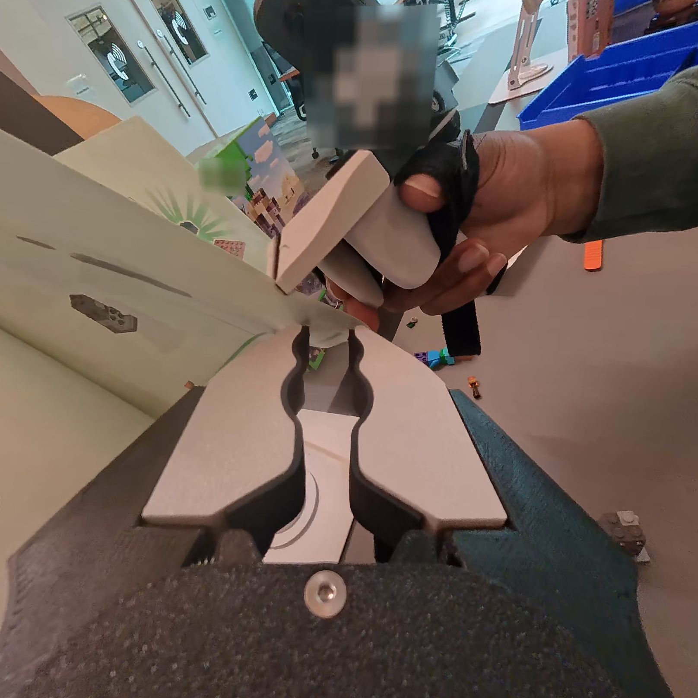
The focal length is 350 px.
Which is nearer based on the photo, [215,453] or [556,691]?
[556,691]

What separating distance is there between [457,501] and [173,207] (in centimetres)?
29.2

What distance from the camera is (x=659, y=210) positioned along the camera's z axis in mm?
219

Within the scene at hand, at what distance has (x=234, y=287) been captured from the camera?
123 millimetres

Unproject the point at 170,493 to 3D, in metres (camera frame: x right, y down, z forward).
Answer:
(-0.034, 0.028, 0.064)

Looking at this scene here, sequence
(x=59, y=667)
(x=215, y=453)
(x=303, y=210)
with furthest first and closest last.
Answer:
1. (x=303, y=210)
2. (x=215, y=453)
3. (x=59, y=667)

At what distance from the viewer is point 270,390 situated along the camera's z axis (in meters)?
0.091

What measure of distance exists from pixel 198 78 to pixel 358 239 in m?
5.993

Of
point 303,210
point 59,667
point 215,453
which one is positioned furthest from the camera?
point 303,210

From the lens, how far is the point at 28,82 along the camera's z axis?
317.8 cm

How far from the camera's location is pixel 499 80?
0.940 meters

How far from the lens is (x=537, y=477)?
0.238ft

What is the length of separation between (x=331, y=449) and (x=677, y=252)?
1.376 ft

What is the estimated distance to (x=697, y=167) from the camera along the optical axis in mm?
203

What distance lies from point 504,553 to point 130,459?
0.073 meters

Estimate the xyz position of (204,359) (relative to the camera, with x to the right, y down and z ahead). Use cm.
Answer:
(-10.0, 0.8, 23.3)

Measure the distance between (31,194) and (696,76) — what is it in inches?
12.57

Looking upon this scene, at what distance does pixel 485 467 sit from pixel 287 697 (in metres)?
0.052

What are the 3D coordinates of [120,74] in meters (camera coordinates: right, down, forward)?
(-2.575, -3.062, 3.802)

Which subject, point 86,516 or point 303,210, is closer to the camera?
point 86,516

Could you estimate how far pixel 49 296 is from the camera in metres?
0.196

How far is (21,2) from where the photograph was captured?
310.6cm
